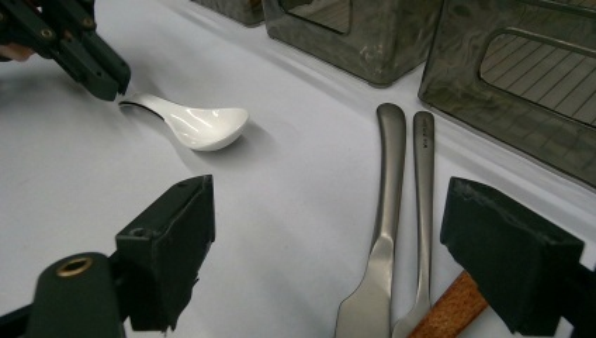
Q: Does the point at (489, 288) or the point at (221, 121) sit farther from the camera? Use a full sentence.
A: Of the point at (489, 288) and the point at (221, 121), the more remote from the camera is the point at (221, 121).
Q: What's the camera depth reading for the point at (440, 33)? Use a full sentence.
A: The camera's distance to the point at (440, 33) comes out to 6.9 inches.
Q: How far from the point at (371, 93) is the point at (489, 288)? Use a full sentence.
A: The actual distance between the point at (489, 288) and the point at (371, 93) is close to 6.9 inches.
